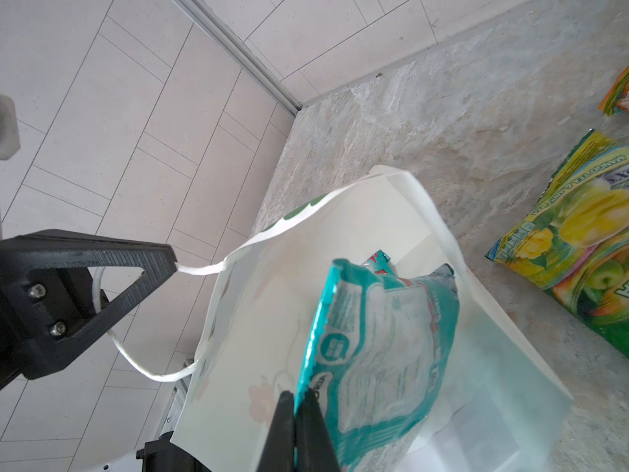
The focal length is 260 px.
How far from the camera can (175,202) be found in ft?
2.068

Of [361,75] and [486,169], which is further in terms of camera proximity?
[361,75]

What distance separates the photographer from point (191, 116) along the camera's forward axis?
0.636 metres

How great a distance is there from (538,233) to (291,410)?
0.923ft

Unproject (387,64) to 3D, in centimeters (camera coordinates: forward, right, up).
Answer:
(58.2, 14.7, 32.9)

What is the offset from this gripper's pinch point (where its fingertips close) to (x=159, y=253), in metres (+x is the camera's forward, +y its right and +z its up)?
(0.076, -0.095, 0.045)

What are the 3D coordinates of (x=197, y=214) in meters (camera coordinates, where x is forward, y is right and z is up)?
(0.667, -0.304, 0.050)

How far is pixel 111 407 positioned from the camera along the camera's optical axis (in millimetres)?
565

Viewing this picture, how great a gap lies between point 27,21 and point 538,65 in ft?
2.593

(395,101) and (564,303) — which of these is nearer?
(564,303)

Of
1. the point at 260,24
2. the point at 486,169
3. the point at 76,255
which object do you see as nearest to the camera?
the point at 76,255

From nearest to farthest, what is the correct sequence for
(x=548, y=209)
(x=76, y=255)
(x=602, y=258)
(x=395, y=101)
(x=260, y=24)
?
(x=76, y=255) → (x=602, y=258) → (x=548, y=209) → (x=395, y=101) → (x=260, y=24)

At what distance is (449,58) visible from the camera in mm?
455

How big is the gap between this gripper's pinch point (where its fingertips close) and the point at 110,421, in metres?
0.762

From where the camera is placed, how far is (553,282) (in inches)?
9.50

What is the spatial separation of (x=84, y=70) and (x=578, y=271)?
0.789 metres

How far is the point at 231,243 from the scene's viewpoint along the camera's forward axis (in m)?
0.733

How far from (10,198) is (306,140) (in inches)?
23.49

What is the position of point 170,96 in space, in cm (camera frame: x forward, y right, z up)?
(60.5, -33.3, 29.6)

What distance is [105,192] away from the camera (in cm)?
54.0

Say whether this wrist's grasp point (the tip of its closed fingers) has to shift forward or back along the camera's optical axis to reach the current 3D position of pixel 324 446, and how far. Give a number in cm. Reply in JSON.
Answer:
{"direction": "back", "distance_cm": 2.6}

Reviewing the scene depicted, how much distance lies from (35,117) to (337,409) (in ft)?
2.279

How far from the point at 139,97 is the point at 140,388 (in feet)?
2.082

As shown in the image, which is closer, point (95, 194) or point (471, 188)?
point (471, 188)

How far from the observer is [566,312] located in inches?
9.76

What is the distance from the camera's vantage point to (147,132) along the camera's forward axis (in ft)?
1.911

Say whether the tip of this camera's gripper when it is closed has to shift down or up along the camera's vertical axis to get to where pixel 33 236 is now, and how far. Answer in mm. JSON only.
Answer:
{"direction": "up", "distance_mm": 57}
